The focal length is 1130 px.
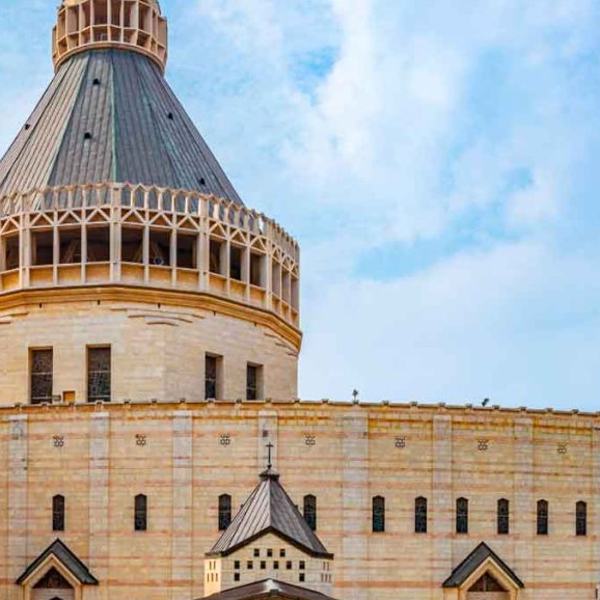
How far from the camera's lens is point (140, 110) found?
55.5 m

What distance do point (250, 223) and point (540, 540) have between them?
19519mm

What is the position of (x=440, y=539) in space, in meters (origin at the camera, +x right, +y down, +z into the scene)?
(5.40, 9.17, 42.78)

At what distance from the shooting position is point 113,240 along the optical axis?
48.7 m

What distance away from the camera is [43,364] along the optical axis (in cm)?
4890

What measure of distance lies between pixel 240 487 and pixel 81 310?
38.2ft

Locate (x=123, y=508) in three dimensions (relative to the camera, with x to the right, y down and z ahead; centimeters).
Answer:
(-674, 791, 4247)

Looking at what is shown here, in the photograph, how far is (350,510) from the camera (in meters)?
42.3

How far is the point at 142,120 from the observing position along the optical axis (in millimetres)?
54848

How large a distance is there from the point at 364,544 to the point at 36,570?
12416 mm

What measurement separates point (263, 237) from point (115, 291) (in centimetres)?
787

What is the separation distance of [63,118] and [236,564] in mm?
33040

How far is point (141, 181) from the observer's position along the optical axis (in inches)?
2028

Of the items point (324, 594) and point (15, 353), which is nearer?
point (324, 594)

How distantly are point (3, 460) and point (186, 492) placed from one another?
7452 millimetres

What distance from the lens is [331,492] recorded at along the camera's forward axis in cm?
4240

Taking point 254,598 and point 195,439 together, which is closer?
point 254,598

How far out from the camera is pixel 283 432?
140 feet

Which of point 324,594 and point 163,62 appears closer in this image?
point 324,594

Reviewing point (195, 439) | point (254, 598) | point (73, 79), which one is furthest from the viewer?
point (73, 79)

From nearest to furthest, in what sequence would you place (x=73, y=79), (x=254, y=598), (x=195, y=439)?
(x=254, y=598) → (x=195, y=439) → (x=73, y=79)

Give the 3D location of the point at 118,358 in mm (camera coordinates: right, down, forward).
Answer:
(-7715, 2501, 48006)

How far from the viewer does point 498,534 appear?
142 feet
